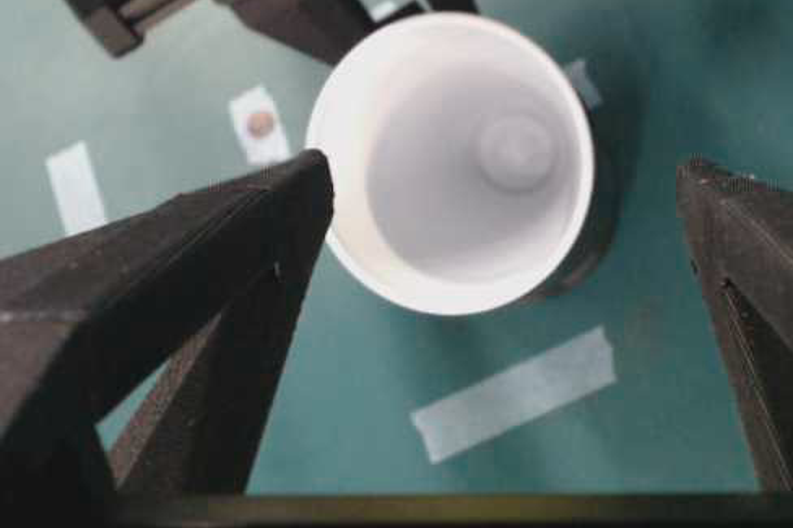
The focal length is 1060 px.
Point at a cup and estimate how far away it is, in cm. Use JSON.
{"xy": [457, 173], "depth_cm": 35.0}
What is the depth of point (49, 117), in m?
0.426
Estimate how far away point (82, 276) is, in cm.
9.8
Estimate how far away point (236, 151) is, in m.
0.400
